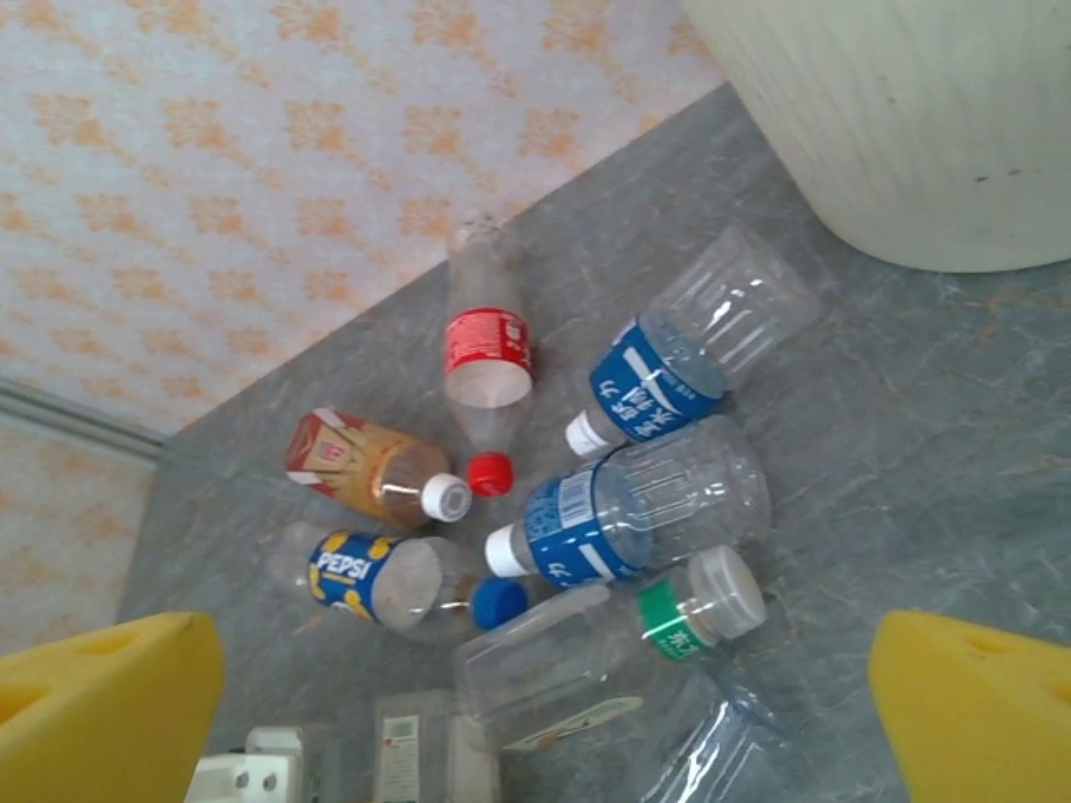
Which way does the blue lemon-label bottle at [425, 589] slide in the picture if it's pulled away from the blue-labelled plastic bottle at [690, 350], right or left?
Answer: Left
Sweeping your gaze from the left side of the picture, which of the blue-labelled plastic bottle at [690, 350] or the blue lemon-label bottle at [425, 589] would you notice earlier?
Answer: The blue lemon-label bottle
